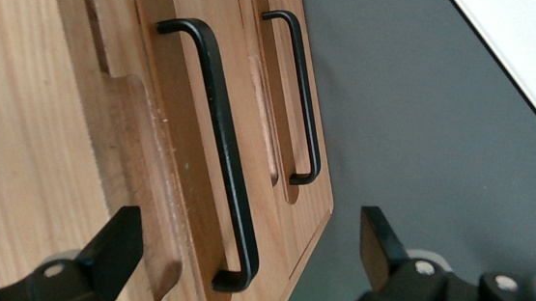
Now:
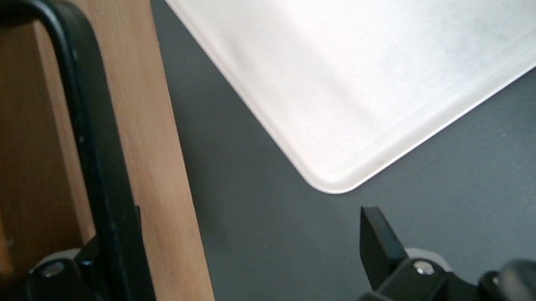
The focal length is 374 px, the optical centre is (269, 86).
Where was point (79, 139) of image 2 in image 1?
on the gripper
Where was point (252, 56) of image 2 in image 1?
[500, 2]
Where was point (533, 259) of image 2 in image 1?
out of view
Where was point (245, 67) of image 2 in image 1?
[490, 13]
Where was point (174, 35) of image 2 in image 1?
out of view
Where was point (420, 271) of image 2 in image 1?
on the gripper
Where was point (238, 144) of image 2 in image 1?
[468, 88]
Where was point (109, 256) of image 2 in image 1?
on the gripper
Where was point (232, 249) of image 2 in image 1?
[445, 186]
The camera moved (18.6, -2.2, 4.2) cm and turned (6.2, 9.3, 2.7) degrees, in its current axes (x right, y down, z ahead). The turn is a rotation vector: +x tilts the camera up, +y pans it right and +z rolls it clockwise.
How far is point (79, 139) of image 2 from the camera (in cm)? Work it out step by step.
In image 1: it moves with the camera, so can't triangulate
Depth ≈ 10.5 cm
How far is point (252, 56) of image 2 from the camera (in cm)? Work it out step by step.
In image 1: (500, 2)
Lens distortion: small
Without the rotation = (500, 2) rotated by (-6.2, -9.3, -2.7) degrees = (417, 40)
Parallax in x = 417 - 252 = 165 px
Pixels from centre = 417 - 269 = 148 px
Depth = (focal length · move right - pixels from centre · move ahead) / parallax = (374 · 18.6 - 148 · 4.2) / 165 = (6956.4 - 621.6) / 165 = 6334.8 / 165 = 38.4 cm
